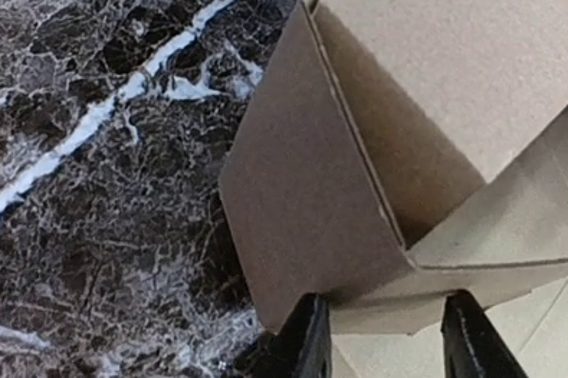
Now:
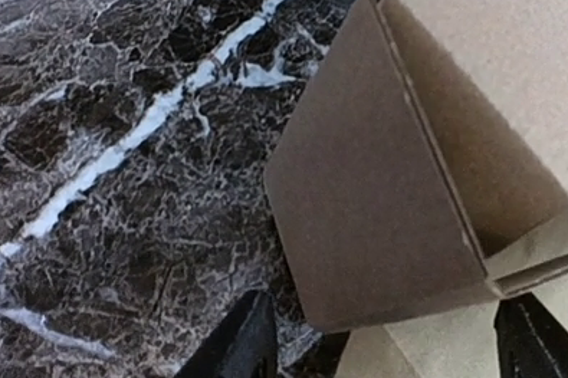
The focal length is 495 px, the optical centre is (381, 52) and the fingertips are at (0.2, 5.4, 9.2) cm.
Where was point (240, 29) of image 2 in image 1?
[171, 43]
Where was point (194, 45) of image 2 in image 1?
[127, 57]
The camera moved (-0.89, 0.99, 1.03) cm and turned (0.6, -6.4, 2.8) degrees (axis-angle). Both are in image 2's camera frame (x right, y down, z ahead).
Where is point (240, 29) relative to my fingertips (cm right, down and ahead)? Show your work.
Same point in image 1: (171, 43)
Lens distortion: noticeable, but triangulation still works here
Without the rotation = (171, 43) rotated by (-0.6, 6.4, -2.8) degrees = (233, 57)
Shift in y = 57 - 29 = 28 px
Pixels from centre = 57 - 52 = 5 px
Depth = (focal length * move down - pixels from centre * move ahead) / shift = (495 * 0.99 - 5 * 1.03) / 28 = (490.05 - 5.15) / 28 = 484.9 / 28 = 17.3 cm
Right of the camera: about -5.1 cm
Down from the camera: about -0.8 cm
Offset = (right, down, depth) - fingertips = (-5.1, -0.8, 17.3) - (0.2, 5.4, 9.2) = (-5.3, -6.2, 8.1) cm
Between the fingers? no
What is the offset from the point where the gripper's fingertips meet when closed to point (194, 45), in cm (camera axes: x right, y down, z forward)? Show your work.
Same point in image 1: (127, 57)
Lens distortion: too large to triangulate
Depth: about 15.7 cm
Right of the camera: about -6.2 cm
Down from the camera: about -0.3 cm
Offset = (right, down, depth) - fingertips = (-6.2, -0.3, 15.7) - (0.2, 5.4, 9.2) = (-6.4, -5.7, 6.5) cm
Between the fingers? no
